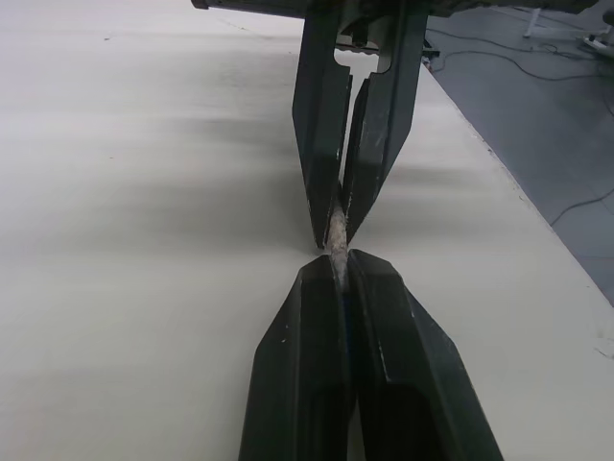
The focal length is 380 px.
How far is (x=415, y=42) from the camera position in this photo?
104mm

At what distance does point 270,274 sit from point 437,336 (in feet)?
0.175

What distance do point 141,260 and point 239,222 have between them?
0.031 meters

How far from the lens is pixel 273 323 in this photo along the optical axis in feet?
0.232

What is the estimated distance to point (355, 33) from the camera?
4.79 inches

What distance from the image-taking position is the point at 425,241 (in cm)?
12.2

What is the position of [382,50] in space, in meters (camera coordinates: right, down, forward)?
(0.023, -0.054, 0.113)

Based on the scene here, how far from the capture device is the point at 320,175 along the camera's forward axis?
0.101 meters

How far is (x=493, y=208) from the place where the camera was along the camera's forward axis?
0.459 feet

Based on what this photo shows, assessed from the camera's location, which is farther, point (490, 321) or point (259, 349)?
point (490, 321)

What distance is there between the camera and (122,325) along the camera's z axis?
0.313ft

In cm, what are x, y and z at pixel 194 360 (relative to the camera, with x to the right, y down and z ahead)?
(-2.7, 3.1, 8.9)

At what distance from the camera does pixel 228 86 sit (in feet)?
0.654

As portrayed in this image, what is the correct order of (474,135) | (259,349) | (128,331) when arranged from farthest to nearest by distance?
(474,135) → (128,331) → (259,349)

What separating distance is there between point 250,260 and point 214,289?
0.014 m

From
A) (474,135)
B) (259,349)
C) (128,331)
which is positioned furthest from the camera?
(474,135)

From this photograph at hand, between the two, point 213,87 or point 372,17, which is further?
point 213,87

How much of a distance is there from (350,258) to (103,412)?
0.064 m

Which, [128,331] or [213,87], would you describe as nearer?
[128,331]

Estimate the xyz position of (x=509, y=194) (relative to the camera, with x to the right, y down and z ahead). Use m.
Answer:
(0.079, -0.014, 0.147)

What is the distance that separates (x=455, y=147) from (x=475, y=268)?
0.244 feet

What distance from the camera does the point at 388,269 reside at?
0.265ft

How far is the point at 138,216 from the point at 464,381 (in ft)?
0.347
